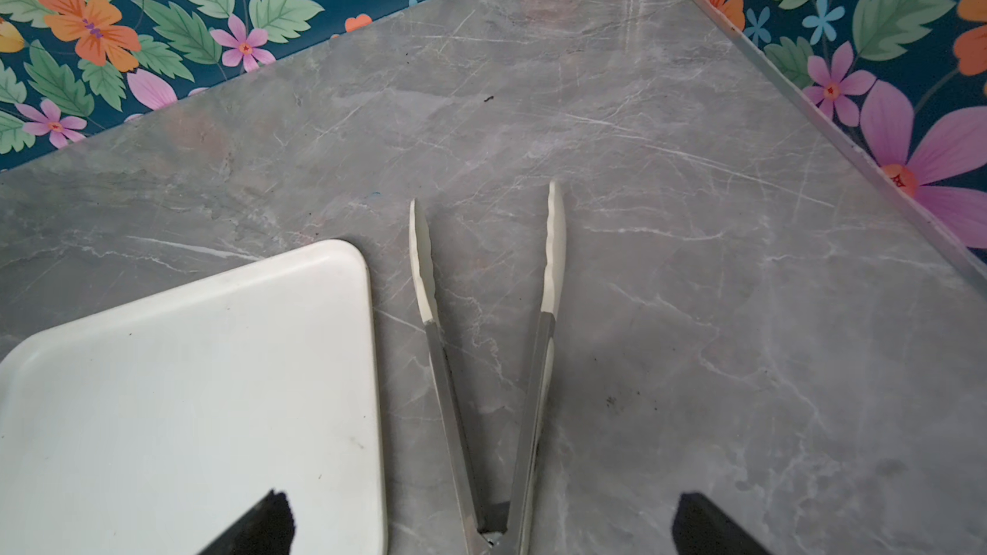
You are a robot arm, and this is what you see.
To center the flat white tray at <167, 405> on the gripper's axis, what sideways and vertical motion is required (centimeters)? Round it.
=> 21 cm to the left; 10 cm down.
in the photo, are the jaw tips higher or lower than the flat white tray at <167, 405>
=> Lower.
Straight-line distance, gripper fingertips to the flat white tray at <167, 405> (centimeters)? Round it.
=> 28 cm.
